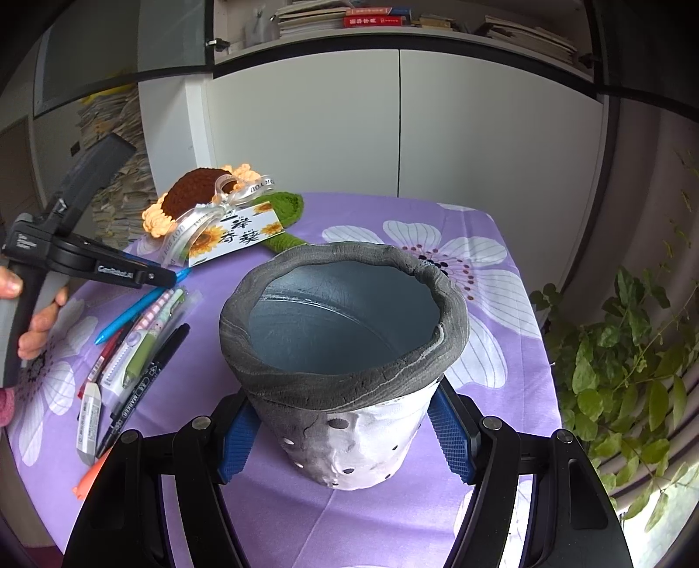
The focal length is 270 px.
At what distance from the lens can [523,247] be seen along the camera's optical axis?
60.3cm

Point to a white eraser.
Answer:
(88, 422)

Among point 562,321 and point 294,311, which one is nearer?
point 294,311

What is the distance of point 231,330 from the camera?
2.73 inches

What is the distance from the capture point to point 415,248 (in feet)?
0.954

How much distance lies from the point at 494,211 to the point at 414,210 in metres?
0.338

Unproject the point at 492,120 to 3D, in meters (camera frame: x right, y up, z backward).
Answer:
(0.319, 0.393, -0.433)

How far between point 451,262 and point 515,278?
72mm

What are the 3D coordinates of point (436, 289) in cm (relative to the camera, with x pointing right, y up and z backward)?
(2.7, 0.3, -7.9)

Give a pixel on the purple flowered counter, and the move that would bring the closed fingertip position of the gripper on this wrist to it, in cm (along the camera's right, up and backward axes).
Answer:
(494, 245), offset (18.1, 10.3, -16.4)

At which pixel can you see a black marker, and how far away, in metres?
(145, 383), 0.151 metres

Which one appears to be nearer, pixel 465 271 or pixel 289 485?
pixel 289 485

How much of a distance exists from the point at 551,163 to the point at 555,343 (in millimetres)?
420

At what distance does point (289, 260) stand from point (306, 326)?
34mm

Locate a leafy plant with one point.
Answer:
[621,372]

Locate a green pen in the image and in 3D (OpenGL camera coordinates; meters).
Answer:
(144,350), at (-0.157, -0.040, -0.164)

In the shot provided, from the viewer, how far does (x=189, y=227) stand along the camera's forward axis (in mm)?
254

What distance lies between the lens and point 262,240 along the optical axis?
0.261 m

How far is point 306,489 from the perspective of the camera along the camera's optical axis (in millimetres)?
112

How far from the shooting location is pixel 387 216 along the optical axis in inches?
14.20

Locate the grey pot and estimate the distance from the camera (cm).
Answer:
(345,350), 12.6 cm

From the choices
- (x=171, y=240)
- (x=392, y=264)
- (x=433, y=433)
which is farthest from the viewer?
(x=171, y=240)

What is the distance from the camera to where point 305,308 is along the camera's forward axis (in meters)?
0.113
